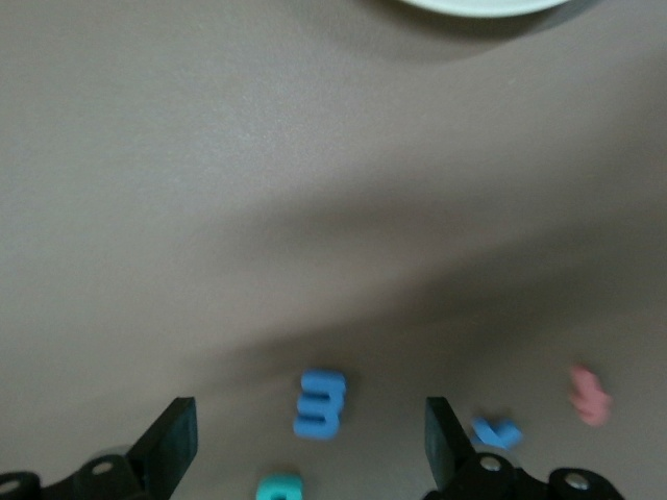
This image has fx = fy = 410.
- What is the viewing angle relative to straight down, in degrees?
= 11
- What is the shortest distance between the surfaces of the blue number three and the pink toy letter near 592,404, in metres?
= 0.13
